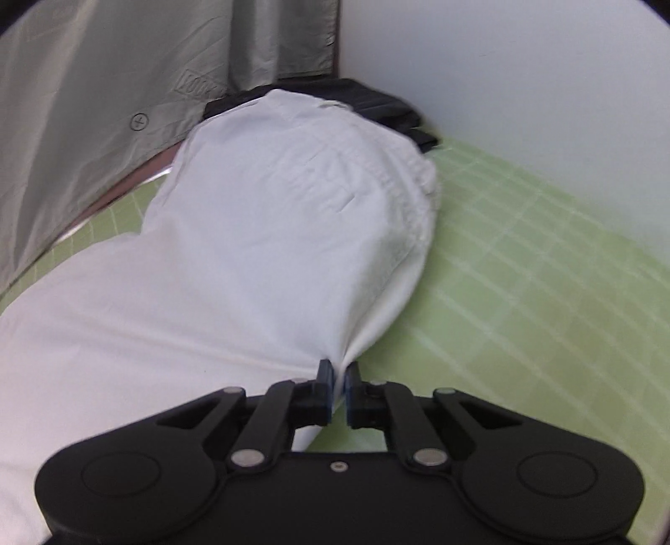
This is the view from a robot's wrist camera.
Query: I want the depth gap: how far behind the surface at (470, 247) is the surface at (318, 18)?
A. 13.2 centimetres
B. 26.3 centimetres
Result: A
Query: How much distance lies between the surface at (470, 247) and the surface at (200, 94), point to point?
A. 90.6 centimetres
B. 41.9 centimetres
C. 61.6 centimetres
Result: B
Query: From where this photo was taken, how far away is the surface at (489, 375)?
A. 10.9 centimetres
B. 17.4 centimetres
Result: B
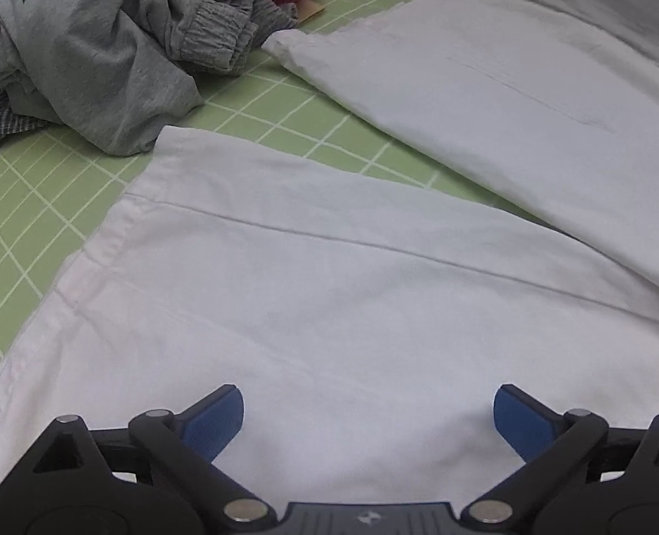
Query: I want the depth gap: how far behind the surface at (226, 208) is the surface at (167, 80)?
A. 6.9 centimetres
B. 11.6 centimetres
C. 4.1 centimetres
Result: C
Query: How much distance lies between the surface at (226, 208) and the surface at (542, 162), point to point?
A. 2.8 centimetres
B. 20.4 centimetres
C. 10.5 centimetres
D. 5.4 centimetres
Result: B
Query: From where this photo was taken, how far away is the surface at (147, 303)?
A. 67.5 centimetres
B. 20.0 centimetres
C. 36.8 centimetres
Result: B
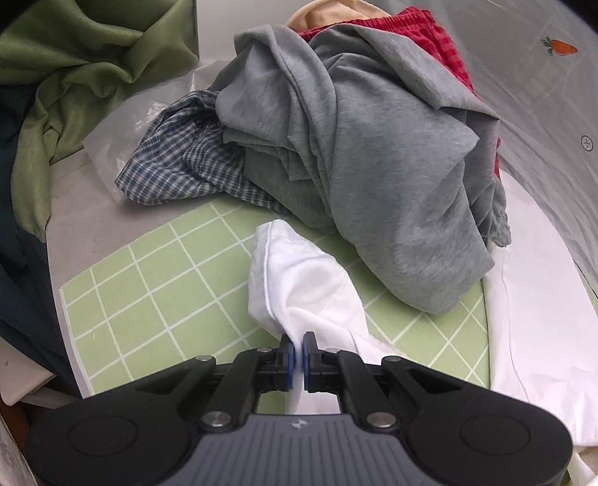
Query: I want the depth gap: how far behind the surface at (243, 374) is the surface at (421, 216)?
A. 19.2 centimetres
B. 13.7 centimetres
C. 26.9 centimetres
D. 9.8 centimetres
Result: D
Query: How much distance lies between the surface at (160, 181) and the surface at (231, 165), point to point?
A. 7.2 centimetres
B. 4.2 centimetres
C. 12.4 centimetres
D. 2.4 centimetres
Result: A
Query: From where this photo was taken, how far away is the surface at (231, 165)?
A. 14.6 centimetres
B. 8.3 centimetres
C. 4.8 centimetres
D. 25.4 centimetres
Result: D
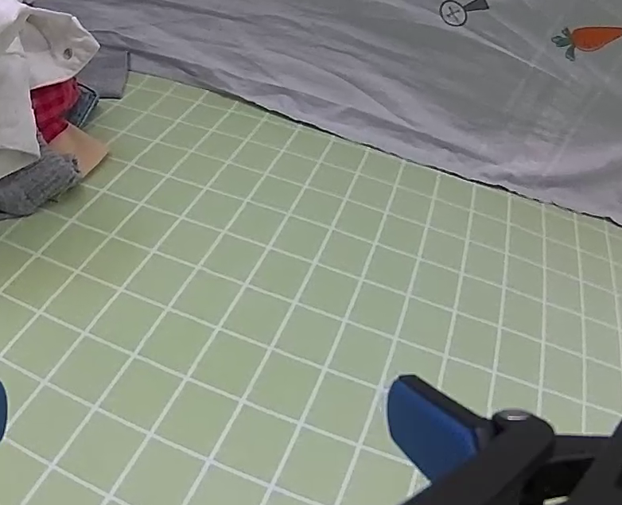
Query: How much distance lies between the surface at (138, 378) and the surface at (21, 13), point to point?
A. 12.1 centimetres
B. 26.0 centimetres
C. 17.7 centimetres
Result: B
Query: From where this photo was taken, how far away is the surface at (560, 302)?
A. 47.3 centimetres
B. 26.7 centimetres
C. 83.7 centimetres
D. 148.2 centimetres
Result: A
